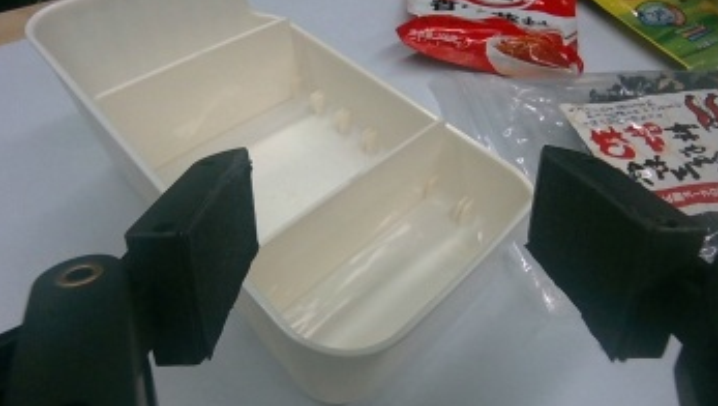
- Camera-wise, the surface at (669, 75) or the surface at (79, 21), which is closer?
- the surface at (79, 21)
- depth from camera for the surface at (528, 342)
Roughly is fine.
- approx. 9 inches
- Depth-wise, the surface at (708, 59) or the surface at (94, 264): which comes first?
- the surface at (94, 264)
- Depth reading at the surface at (586, 27)? Roughly is fine.
- approx. 16 inches
- Find the distance between the surface at (123, 73) and the camera. Roughly is fine.
- approx. 10 inches
